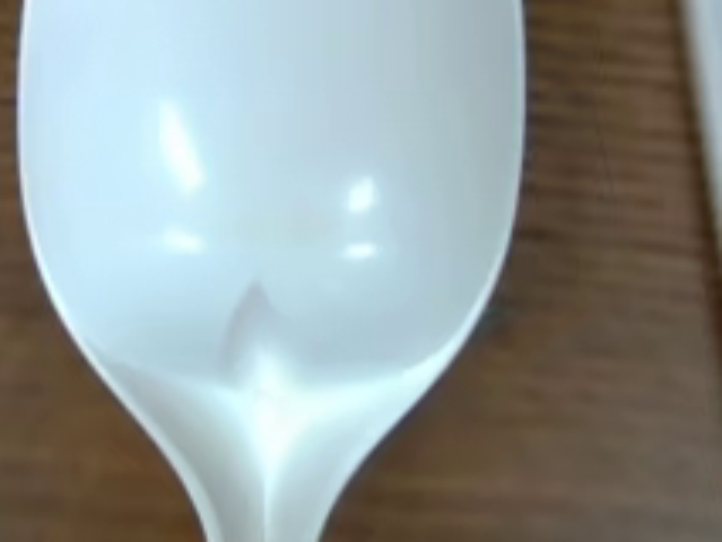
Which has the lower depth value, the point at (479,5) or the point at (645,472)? The point at (479,5)
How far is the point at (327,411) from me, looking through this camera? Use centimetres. 8.8cm
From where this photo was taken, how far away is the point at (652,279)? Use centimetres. 9.8cm
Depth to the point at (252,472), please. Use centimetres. 8.8cm
